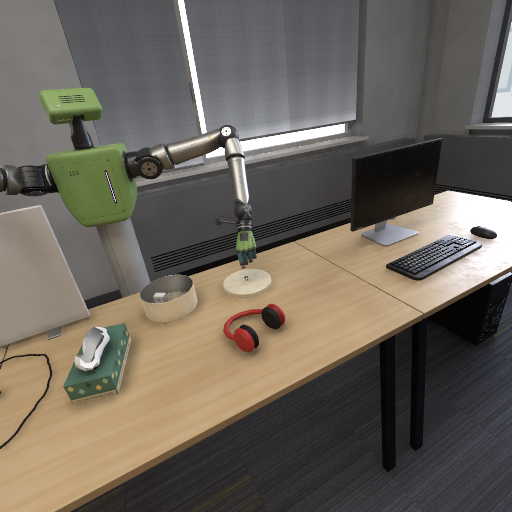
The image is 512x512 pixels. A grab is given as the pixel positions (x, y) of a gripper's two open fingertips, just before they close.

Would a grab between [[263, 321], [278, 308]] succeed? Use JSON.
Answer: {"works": true}

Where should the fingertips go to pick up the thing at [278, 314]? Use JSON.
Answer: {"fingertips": [[260, 319], [285, 310]]}

